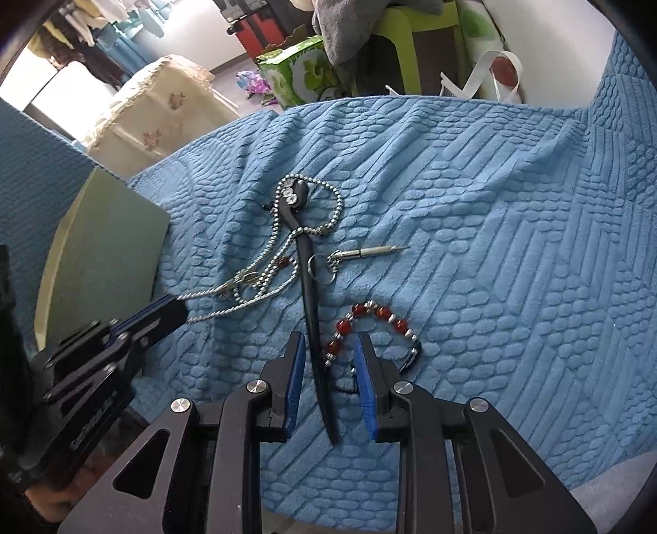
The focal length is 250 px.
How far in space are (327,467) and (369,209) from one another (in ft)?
0.546

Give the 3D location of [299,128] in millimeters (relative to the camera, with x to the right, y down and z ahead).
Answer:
(-26, -138, 212)

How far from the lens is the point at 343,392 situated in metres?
0.132

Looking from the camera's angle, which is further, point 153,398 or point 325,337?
point 153,398

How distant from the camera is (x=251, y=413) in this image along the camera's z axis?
6.5 centimetres

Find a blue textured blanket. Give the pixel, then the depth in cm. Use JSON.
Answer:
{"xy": [513, 255], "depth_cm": 12.8}

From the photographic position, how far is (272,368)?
0.090 metres

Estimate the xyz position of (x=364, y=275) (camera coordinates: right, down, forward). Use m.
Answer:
(0.022, 0.001, 0.151)

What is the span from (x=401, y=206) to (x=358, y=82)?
0.617m

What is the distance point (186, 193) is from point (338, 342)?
237 mm

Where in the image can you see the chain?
(263, 279)

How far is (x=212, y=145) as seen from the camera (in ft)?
0.868

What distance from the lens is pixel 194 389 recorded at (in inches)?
6.26

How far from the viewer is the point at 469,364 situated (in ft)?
0.385

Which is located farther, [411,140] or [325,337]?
[411,140]

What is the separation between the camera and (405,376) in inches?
4.95

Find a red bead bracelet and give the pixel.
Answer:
(370,314)

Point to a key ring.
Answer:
[370,252]

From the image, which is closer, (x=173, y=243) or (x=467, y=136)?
(x=467, y=136)

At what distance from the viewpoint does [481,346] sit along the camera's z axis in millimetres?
119

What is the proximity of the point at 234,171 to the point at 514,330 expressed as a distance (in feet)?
0.842
